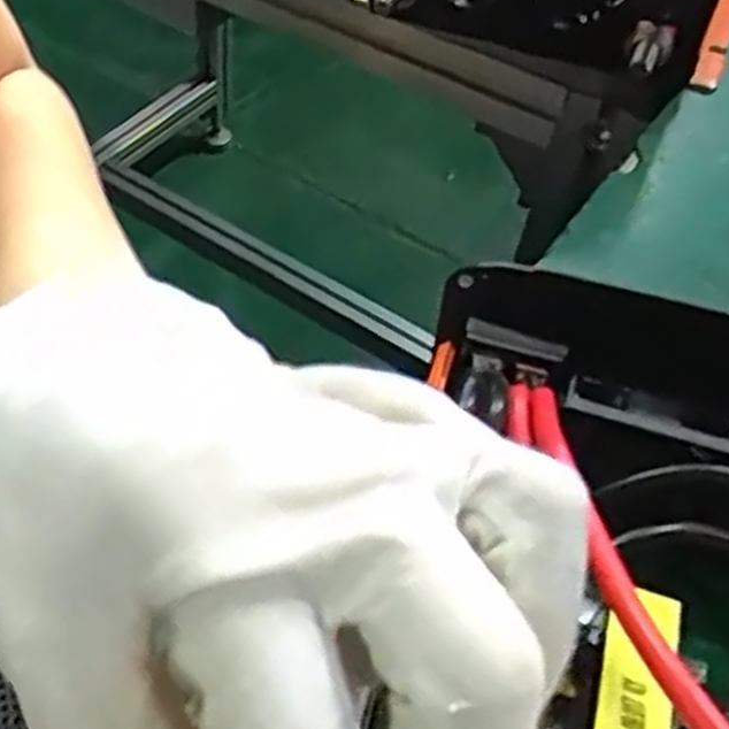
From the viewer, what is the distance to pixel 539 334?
210 millimetres

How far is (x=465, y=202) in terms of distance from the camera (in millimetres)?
1271

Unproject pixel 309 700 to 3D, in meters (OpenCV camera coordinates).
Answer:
(-0.007, 0.043, 0.120)

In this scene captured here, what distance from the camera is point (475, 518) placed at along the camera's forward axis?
0.136 metres

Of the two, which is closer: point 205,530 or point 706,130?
point 205,530

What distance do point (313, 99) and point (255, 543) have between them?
1.317m

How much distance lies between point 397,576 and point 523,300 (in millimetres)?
102

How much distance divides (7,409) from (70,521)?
32 millimetres

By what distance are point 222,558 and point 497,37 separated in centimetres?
32.8

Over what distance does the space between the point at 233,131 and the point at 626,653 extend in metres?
1.360

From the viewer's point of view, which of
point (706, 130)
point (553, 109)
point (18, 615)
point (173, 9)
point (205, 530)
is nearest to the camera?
point (205, 530)

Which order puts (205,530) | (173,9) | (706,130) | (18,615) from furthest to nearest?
(173,9), (706,130), (18,615), (205,530)

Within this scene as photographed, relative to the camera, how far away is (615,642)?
170mm

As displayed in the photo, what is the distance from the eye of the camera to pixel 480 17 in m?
0.384

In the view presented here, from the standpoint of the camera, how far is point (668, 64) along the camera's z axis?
14.07 inches

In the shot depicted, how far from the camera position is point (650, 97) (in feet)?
1.241

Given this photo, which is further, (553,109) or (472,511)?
(553,109)

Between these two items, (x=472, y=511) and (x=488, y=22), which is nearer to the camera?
(x=472, y=511)

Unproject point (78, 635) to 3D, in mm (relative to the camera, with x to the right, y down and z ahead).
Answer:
(-44, 41, 138)

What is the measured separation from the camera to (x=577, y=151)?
433 millimetres

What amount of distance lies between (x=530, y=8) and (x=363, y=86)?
97.2 centimetres

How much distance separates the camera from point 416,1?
38.4 cm

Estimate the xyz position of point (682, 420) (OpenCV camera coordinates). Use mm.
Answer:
(65, 11, 205)
